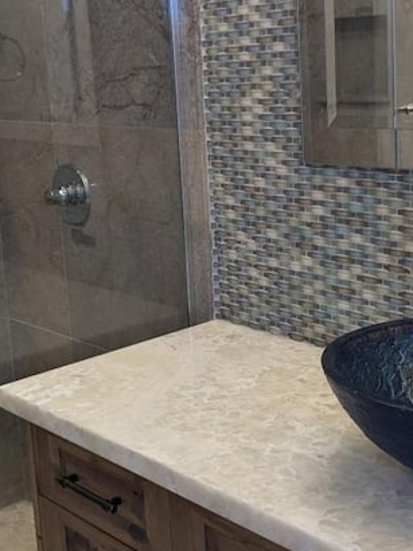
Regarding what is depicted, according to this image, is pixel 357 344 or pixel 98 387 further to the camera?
pixel 98 387

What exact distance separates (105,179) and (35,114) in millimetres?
225

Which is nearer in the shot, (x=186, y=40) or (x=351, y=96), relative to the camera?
(x=351, y=96)

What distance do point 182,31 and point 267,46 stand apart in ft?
0.85

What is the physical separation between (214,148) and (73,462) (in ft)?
2.58

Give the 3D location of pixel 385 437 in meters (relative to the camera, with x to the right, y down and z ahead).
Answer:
(0.23, 0.21, 1.22)

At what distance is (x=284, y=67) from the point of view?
1.91 metres

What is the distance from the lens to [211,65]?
209 centimetres

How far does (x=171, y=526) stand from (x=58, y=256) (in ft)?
3.17

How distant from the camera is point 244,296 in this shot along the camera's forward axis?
2130 mm

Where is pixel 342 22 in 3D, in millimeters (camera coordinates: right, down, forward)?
(249, -465, 1758)

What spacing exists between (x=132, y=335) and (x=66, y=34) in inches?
27.7

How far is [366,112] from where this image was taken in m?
1.75

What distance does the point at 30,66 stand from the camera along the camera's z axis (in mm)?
2231

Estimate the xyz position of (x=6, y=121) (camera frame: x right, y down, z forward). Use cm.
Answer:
(-47, -36, 227)

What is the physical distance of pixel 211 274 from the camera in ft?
7.20

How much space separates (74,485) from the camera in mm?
1696

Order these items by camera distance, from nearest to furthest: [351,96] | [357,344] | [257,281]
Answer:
[357,344], [351,96], [257,281]

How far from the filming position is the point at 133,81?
2.17 metres

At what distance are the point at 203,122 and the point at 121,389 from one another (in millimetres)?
673

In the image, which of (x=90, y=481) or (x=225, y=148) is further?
(x=225, y=148)

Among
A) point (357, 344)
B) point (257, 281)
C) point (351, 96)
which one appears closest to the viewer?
point (357, 344)

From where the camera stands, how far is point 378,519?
4.02ft
